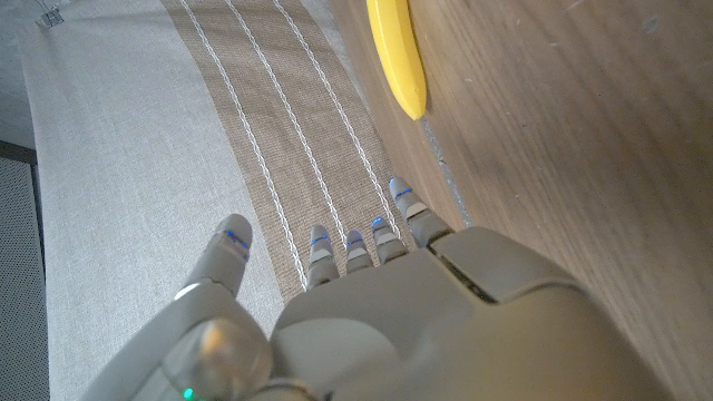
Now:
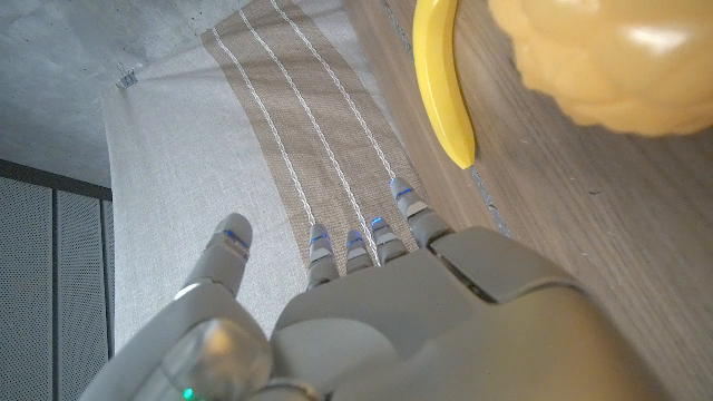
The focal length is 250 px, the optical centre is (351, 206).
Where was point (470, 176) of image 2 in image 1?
[423, 131]
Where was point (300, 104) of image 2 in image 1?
[259, 60]
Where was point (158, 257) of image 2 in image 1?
[97, 224]
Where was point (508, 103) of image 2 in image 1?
[454, 35]
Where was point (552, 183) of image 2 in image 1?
[491, 122]
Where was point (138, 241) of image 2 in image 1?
[72, 206]
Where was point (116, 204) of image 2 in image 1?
[42, 165]
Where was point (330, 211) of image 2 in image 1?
[290, 176]
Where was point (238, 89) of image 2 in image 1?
[189, 39]
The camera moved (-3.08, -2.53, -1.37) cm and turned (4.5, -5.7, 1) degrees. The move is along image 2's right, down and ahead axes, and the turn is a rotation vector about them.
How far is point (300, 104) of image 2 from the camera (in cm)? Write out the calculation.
In image 1: (259, 60)
Lens distortion: small, but non-square pixels can throw off triangulation
Depth by eye ≈ 68.0 cm
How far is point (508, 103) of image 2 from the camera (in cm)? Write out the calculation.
In image 1: (454, 35)
Lens distortion: small, but non-square pixels can throw off triangulation
Depth by eye ≈ 18.6 cm
